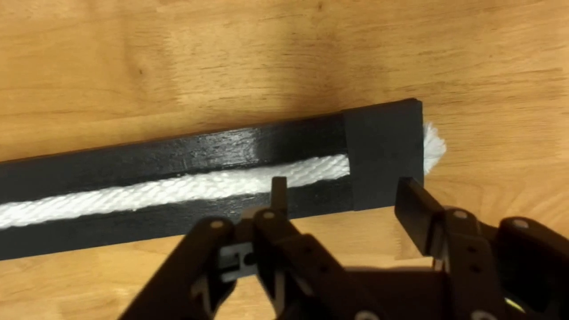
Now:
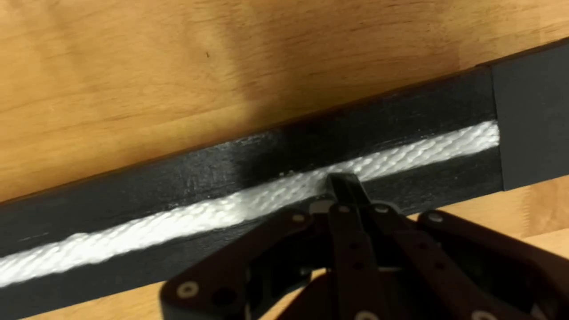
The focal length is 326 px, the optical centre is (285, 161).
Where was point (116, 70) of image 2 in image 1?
[67, 74]
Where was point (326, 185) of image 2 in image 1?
moved
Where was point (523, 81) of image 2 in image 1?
[359, 121]
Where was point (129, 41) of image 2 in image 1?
[80, 53]
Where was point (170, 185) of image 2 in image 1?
[85, 165]
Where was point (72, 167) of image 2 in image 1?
[19, 147]
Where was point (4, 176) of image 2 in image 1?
out of view
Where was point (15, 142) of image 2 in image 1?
out of view
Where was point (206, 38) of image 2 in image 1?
[141, 59]
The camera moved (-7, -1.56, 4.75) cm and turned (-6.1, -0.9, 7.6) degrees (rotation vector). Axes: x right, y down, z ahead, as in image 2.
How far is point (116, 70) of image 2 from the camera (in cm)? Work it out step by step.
Same point in image 1: (67, 74)
Lens distortion: small
Corrected for the turn = (67, 74) rotated by (6.1, 0.9, -7.6) degrees = (56, 67)
Shift in x = 56 − 116 = -60 px
Pixels from centre = 56 − 285 = -229 px
Depth = (focal length × move right − pixels from centre × move ahead) / shift = (326 × (-7) − (-229) × 4.75) / (-60) = (-2282 − (-1087.75)) / (-60) = -1194.25 / (-60) = 19.9 cm
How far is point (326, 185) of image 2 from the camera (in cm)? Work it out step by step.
Same point in image 1: it moved, so can't triangulate
Estimated depth ≈ 17.2 cm
